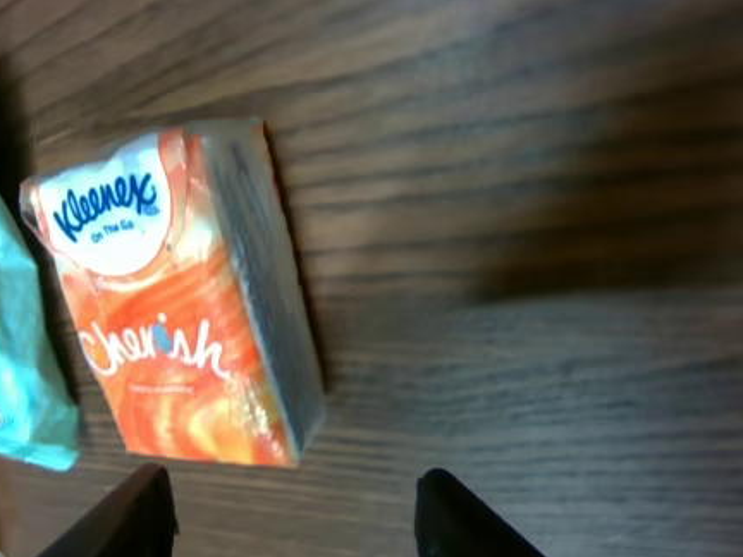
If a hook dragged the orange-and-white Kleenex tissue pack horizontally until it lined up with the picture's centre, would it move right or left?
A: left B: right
B: right
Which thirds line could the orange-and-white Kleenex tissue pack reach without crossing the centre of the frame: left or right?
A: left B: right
A: left
